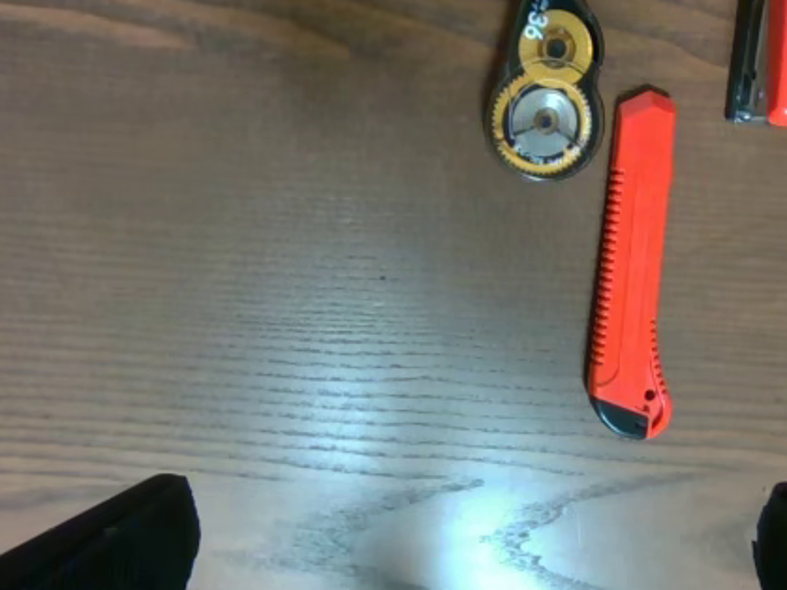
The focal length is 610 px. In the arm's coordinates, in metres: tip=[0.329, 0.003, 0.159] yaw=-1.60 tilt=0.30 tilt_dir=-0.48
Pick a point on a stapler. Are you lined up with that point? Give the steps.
Stapler: pixel (784, 40)
Spot straight below the gripper: (418, 300)
Error right in the picture ≈ 0.130 m
Error up in the picture ≈ 0.102 m
Picture right, in the arm's axes = (cos(yaw), sin(yaw)) = (cos(-1.60), sin(-1.60)) = (-0.029, -1.000)
Picture up, in the arm's axes = (-sin(yaw), cos(yaw)) = (1.000, -0.029)
Move = error right * picture right + error up * picture up = 0.130 * (-0.029, -1.000) + 0.102 * (1.000, -0.029) = (0.098, -0.133) m
Target = tip + move = (0.329, 0.003) + (0.098, -0.133) = (0.427, -0.130) m
Length of the move = sqrt(0.098^2 + (-0.133)^2) = 0.165 m
Lined up (within 0.02 m)? 0.165 >= 0.02, so no
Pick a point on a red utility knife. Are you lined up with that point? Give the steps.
Red utility knife: pixel (626, 382)
Spot straight below the gripper: (418, 300)
Error right in the picture ≈ 0.089 m
Error up in the picture ≈ -0.034 m
Picture right, in the arm's axes = (cos(yaw), sin(yaw)) = (cos(-1.60), sin(-1.60)) = (-0.029, -1.000)
Picture up, in the arm's axes = (-sin(yaw), cos(yaw)) = (1.000, -0.029)
Move = error right * picture right + error up * picture up = 0.089 * (-0.029, -1.000) + (-0.034) * (1.000, -0.029) = (-0.037, -0.088) m
Target = tip + move = (0.329, 0.003) + (-0.037, -0.088) = (0.292, -0.085) m
Length of the move = sqrt((-0.037)^2 + (-0.088)^2) = 0.095 m
Lined up (within 0.02 m)? 0.095 >= 0.02, so no
